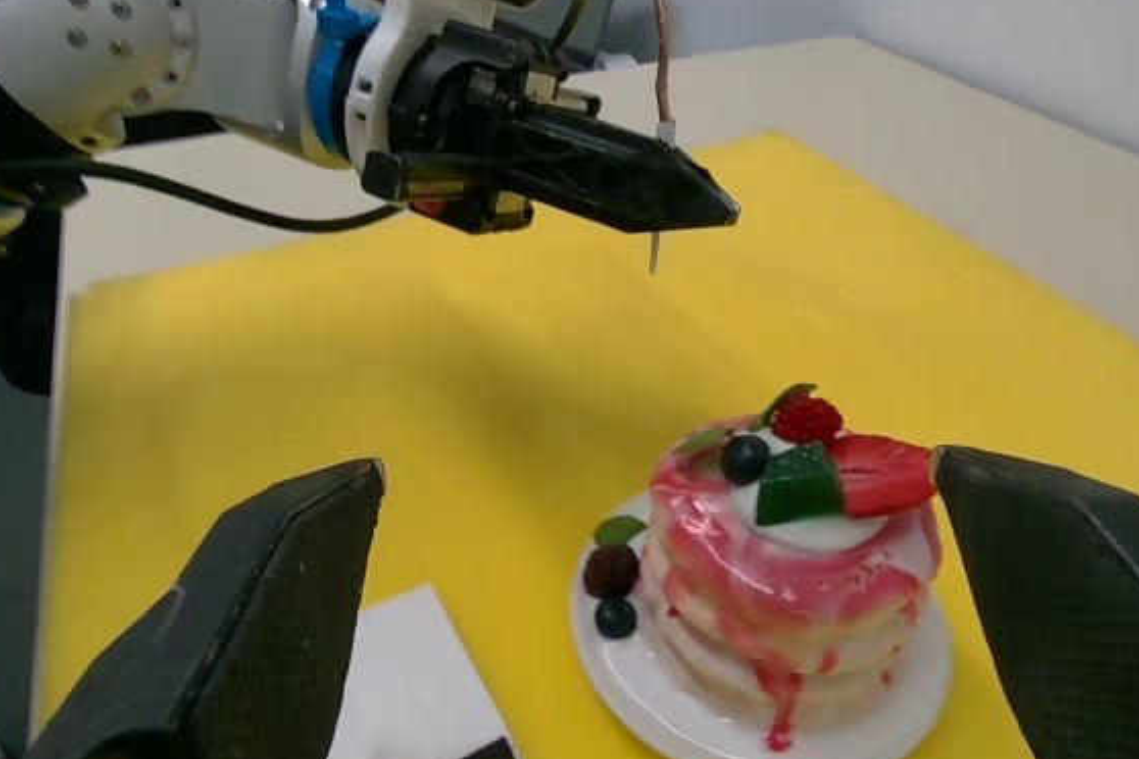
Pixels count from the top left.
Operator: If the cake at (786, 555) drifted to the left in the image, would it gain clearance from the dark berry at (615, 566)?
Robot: No
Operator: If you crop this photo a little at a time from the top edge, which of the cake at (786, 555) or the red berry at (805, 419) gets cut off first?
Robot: The red berry
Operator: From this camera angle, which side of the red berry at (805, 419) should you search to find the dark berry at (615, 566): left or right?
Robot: Left
